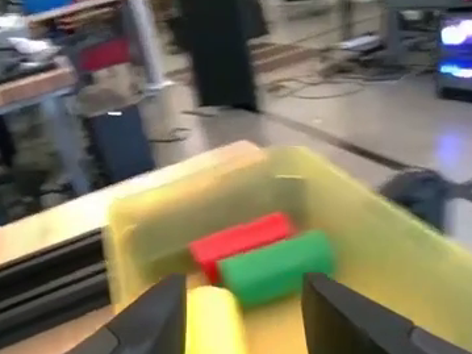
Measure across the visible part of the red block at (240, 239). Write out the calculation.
Real span ≈ 6.3 cm
Opposite edges: (199, 266), (281, 213)
Apparent span = √((281 - 199)² + (266 - 213)²) = 98 px
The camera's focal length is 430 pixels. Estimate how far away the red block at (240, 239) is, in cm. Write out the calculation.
Distance = focal length · real span / apparent span = 430 · 6.3 / 98 = 27.6 cm
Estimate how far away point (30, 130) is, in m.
3.302
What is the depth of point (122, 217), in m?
0.254
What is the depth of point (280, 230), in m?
0.261
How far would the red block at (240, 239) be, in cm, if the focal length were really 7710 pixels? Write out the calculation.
Distance = focal length · real span / apparent span = 7710 · 6.3 / 98 = 495.6 cm
